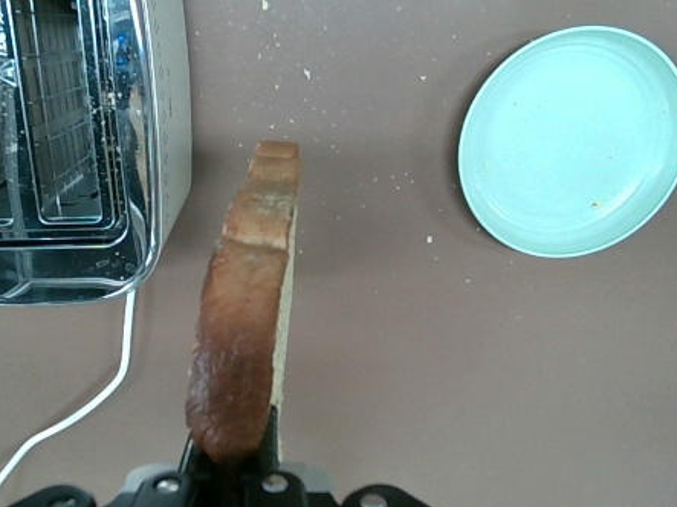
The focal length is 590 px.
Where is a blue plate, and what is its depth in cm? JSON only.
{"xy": [578, 130], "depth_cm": 51.3}
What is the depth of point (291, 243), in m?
0.16
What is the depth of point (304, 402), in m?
0.60
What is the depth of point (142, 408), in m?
0.59
